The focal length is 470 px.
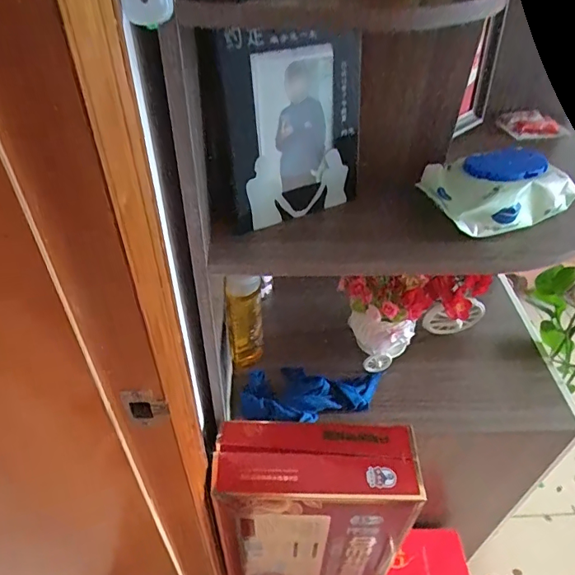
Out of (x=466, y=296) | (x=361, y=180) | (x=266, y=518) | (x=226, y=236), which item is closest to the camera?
(x=226, y=236)

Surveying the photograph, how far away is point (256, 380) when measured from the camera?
0.791 metres

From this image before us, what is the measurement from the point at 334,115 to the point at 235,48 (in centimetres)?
14.0

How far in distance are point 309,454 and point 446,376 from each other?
0.338 meters

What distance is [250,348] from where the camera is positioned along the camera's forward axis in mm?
832

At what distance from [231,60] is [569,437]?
0.792 metres

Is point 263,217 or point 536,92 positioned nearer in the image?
point 263,217

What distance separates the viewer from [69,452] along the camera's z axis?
0.608 m

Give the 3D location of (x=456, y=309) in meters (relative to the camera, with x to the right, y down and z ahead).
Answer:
(0.271, 0.035, 0.757)

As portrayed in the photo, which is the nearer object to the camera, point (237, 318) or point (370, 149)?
point (370, 149)

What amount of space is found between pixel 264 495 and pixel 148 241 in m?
0.434

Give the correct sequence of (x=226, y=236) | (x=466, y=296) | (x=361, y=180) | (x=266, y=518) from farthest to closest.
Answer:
(x=466, y=296), (x=266, y=518), (x=361, y=180), (x=226, y=236)

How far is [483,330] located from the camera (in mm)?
935

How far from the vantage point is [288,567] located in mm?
804

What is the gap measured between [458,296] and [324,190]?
0.997ft

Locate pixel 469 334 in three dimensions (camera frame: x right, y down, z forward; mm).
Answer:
(357, 93, 931)

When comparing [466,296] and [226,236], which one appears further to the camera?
[466,296]

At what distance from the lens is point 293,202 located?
569 millimetres

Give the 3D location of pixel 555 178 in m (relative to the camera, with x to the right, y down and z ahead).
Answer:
(0.309, -0.126, 0.545)

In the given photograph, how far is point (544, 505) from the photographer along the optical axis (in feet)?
4.379

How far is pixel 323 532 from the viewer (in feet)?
2.262

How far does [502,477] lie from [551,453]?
10.5cm

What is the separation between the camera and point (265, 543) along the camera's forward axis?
73.2cm
